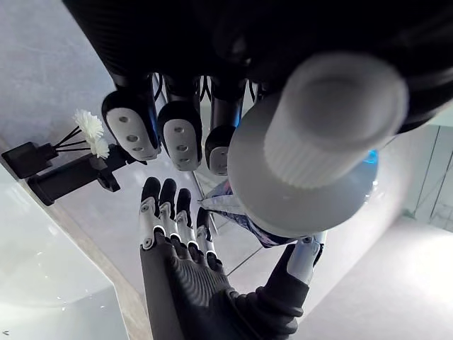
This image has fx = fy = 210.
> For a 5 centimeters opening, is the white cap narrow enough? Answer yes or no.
yes
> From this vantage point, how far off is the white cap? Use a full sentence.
The camera sees the white cap at a depth of 4.5 centimeters.
